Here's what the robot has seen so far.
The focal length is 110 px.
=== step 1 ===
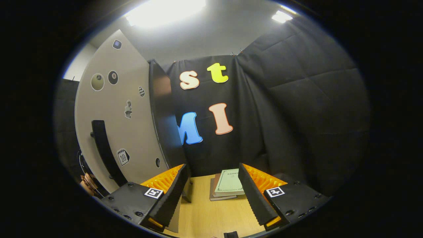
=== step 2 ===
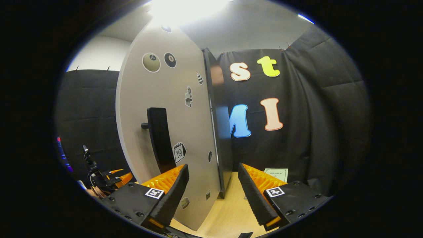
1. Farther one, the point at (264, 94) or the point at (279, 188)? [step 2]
Probably the point at (264, 94).
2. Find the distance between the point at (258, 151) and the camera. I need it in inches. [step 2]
The camera is 29.5 inches from the point at (258, 151).
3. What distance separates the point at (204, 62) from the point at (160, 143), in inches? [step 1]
approx 37.8 inches
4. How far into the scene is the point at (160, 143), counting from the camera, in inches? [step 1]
The depth is 13.9 inches.
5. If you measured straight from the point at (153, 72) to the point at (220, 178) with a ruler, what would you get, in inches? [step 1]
28.2 inches
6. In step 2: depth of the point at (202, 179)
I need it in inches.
About 10.1 inches.
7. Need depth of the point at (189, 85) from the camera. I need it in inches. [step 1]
About 34.6 inches.
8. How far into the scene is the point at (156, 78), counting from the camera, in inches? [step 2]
5.7 inches, roughly.
